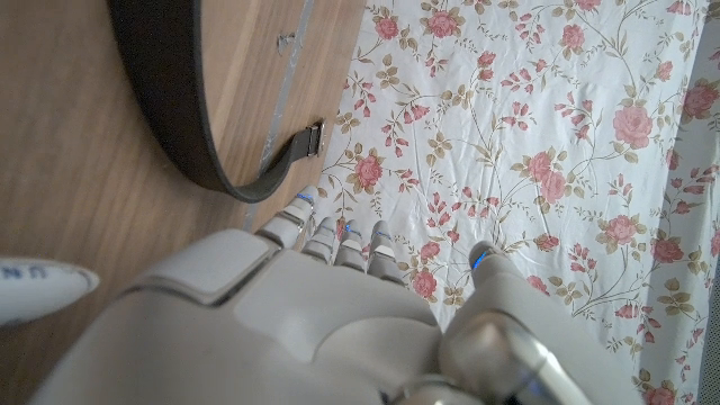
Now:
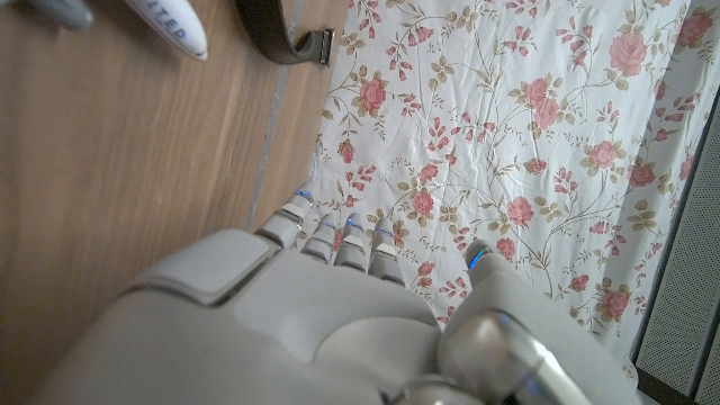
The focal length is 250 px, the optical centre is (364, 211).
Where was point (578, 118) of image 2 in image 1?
[588, 192]
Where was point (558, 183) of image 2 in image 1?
[574, 261]
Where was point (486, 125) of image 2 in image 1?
[489, 200]
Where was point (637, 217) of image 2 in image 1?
[669, 299]
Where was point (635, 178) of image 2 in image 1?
[659, 253]
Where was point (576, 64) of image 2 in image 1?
[579, 137]
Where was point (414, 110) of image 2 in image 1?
[412, 186]
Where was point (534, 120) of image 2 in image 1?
[541, 194]
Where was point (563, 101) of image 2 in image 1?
[569, 175]
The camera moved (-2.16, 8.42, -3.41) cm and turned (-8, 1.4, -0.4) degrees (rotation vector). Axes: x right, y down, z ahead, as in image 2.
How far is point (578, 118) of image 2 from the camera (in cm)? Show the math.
Same point in image 1: (588, 192)
Lens distortion: small, but non-square pixels can throw off triangulation
Depth by eye ~ 56.0 cm
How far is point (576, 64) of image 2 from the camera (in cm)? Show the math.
Same point in image 1: (579, 137)
Lens distortion: small, but non-square pixels can throw off triangulation
Depth by eye ~ 54.9 cm
